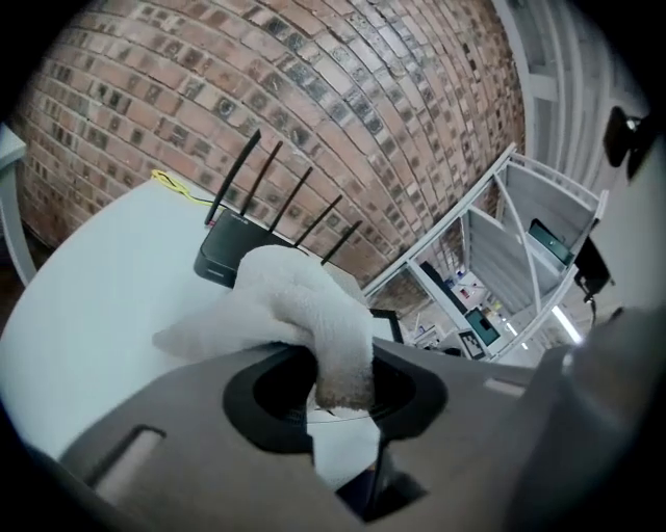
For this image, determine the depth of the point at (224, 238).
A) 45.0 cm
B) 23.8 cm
B)
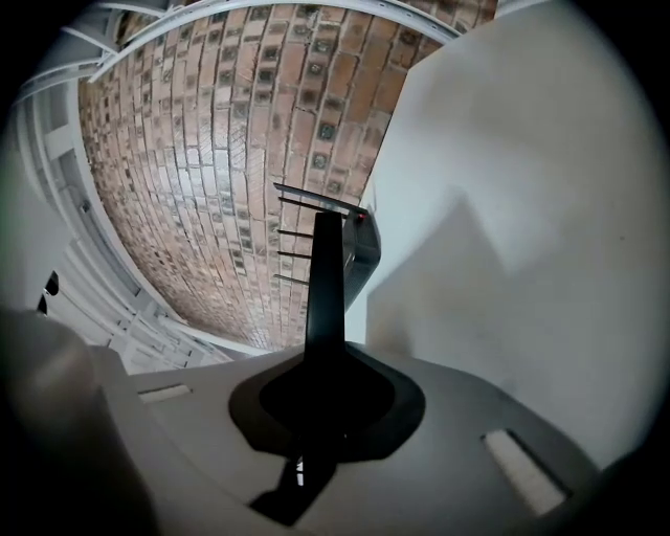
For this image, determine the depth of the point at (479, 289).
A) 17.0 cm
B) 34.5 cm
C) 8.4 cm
C)
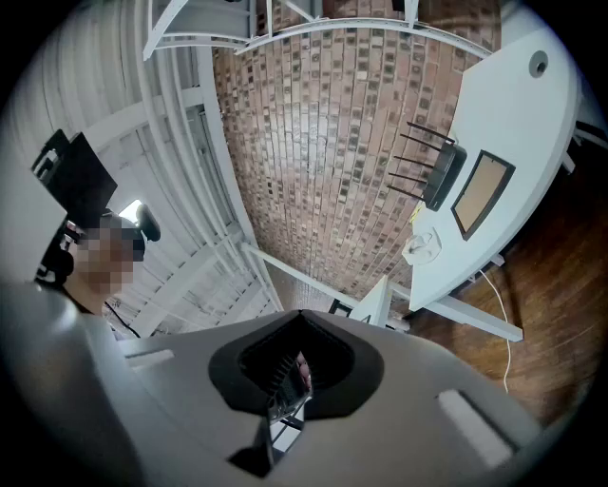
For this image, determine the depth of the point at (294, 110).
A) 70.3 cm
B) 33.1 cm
A)
